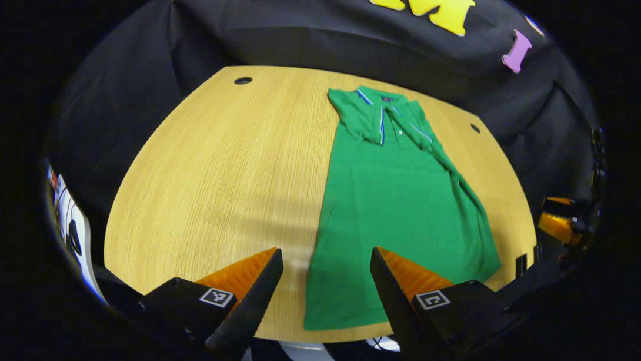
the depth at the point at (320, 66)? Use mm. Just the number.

537

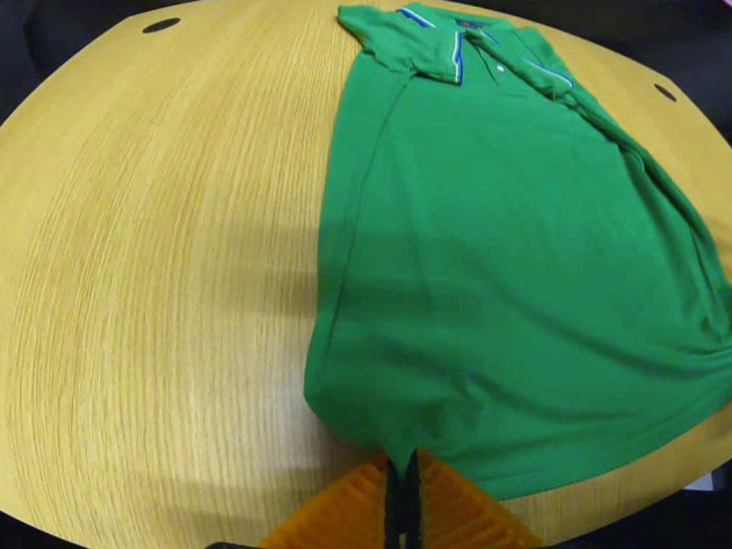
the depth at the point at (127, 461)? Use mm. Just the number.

129

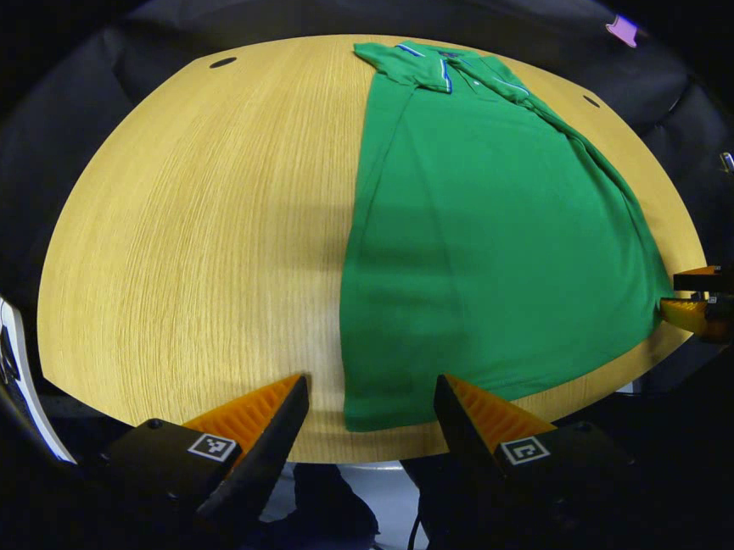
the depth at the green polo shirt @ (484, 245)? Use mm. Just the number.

169

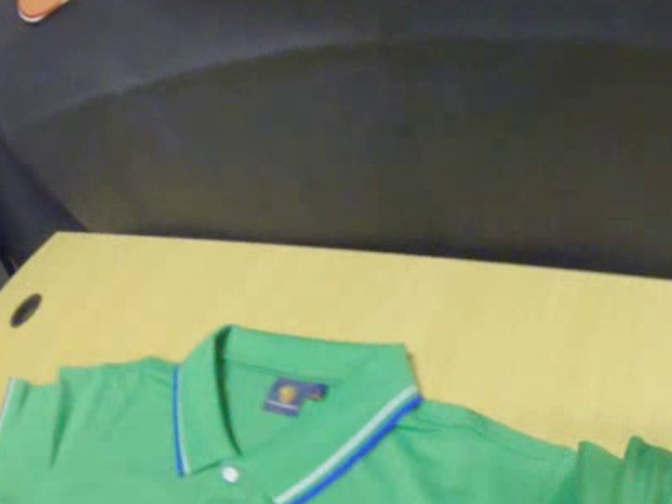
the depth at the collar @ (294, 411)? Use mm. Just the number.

306

